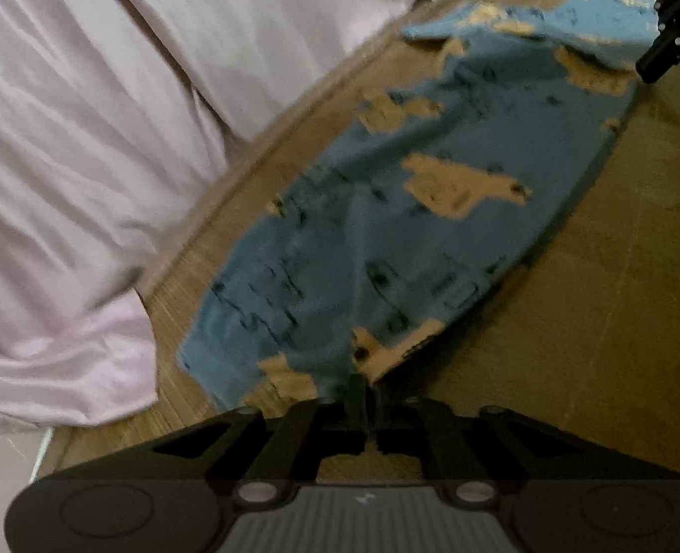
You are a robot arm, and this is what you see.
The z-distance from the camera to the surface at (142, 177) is 39 cm.
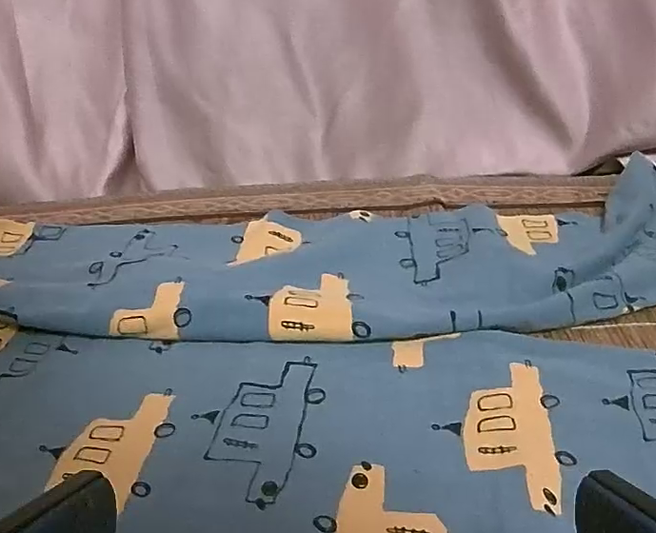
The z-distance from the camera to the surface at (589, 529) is 12 cm.
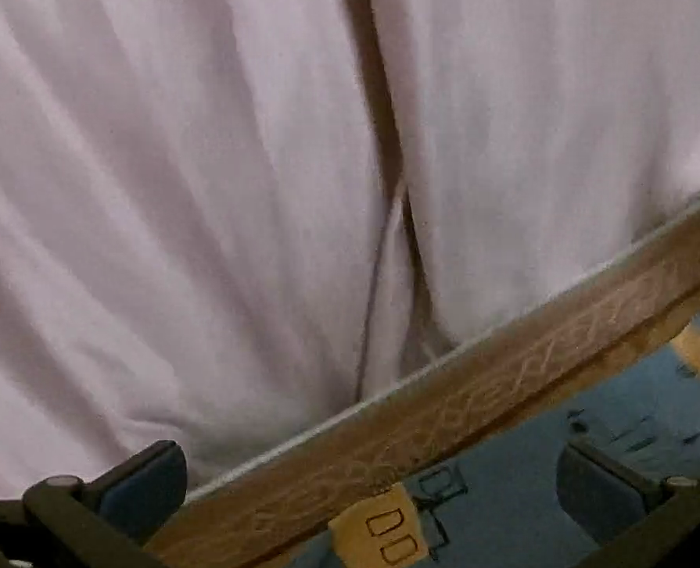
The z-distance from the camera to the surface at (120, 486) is 10 cm.
